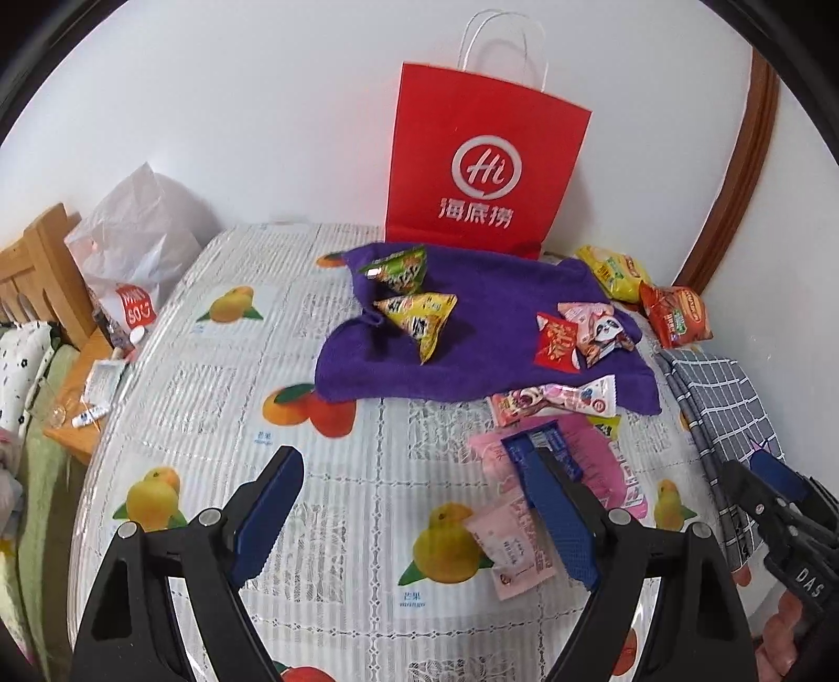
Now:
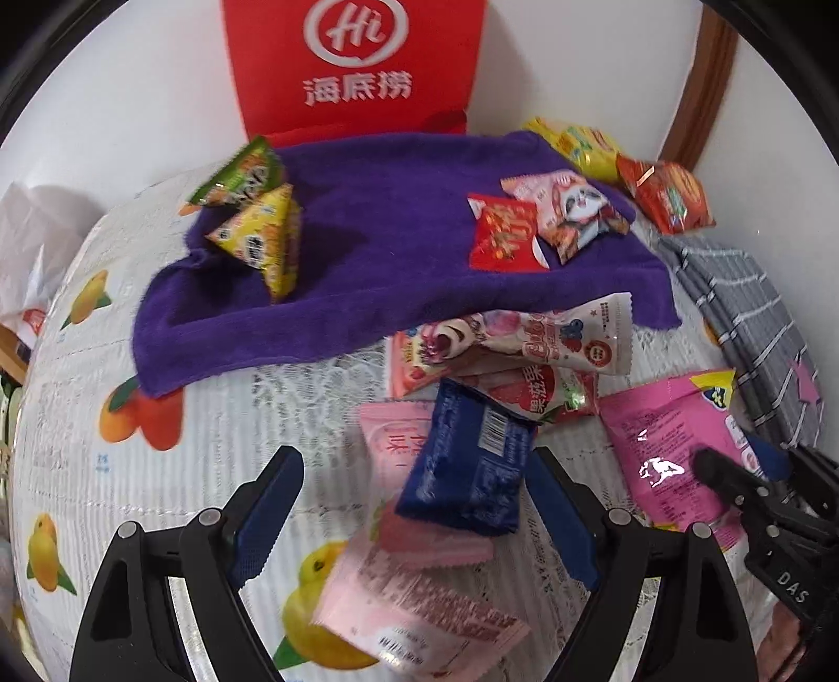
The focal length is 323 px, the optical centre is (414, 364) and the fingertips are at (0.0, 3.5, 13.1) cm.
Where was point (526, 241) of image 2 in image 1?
[569, 351]
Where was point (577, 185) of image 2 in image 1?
[606, 316]
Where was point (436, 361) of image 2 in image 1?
[524, 407]
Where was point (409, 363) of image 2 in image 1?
[507, 408]
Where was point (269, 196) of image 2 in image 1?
[436, 296]
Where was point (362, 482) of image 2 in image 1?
[472, 473]
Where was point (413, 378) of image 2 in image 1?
[511, 416]
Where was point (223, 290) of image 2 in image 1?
[383, 344]
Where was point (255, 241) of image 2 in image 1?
[421, 322]
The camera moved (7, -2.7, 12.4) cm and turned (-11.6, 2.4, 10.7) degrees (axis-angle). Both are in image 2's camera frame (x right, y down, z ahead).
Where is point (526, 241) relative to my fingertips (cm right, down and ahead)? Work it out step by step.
Match in image 1: (569, 351)
Lens distortion: too large to triangulate
Estimated depth ≈ 20.0 cm
Right of the camera ≈ 7.7 cm
Down from the camera ≈ -8.4 cm
Offset = (right, down, depth) - fingertips = (7.7, -8.4, 20.0) - (0.0, 3.5, 13.1) = (7.7, -11.9, 6.9) cm
Between the fingers? no
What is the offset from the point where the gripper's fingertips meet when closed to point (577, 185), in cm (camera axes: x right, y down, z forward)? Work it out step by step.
Match in image 1: (606, 316)
Lens distortion: too large to triangulate
Estimated depth ≈ 19.1 cm
Right of the camera ≈ 12.1 cm
Down from the camera ≈ -13.3 cm
Offset = (right, down, depth) - fingertips = (12.1, -13.3, 19.1) - (0.0, 3.5, 13.1) = (12.1, -16.8, 6.0) cm
Between the fingers? no
